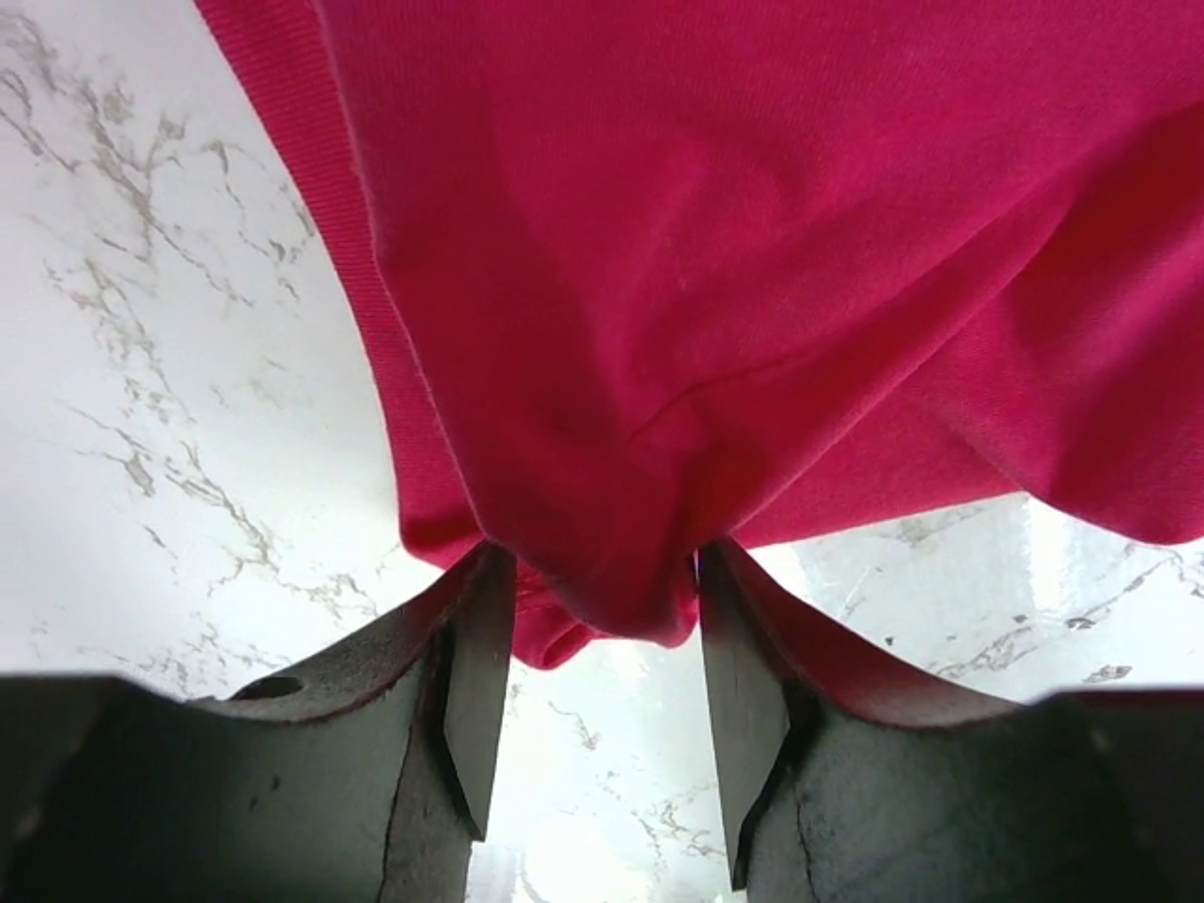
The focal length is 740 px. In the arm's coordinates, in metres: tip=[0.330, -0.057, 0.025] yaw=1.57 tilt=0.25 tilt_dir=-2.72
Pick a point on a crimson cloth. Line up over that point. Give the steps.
Crimson cloth: at (772, 271)
Where the gripper would land: (604, 545)
Gap right in the picture ≈ 0.027 m
Gap up in the picture ≈ 0.056 m
Picture right, in the arm's axes = (cos(yaw), sin(yaw)) = (cos(1.57), sin(1.57)) = (0.001, 1.000)
Picture up, in the arm's axes = (-sin(yaw), cos(yaw)) = (-1.000, 0.001)
Move = gap right × picture right + gap up × picture up = 0.027 × (0.001, 1.000) + 0.056 × (-1.000, 0.001) = (-0.056, 0.027) m
Goal = tip + move = (0.330, -0.057) + (-0.056, 0.027) = (0.274, -0.030) m
Length of the move = √((-0.056)² + 0.027²) = 0.062 m
Already lined up (within 0.02 m)? 0.062 ≥ 0.02, so no
